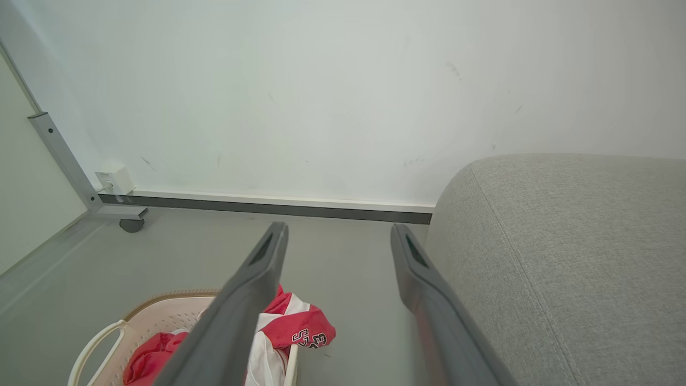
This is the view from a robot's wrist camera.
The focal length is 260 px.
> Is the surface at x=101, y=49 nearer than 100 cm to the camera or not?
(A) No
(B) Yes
B
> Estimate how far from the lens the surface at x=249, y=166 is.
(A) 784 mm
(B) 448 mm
A
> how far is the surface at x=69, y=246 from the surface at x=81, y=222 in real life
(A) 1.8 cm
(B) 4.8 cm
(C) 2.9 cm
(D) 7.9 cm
D
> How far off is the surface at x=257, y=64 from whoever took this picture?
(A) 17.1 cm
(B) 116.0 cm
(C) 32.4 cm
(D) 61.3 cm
D
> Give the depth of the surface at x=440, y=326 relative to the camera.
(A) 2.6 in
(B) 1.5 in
A
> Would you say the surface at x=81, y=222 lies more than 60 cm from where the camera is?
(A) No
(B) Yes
B
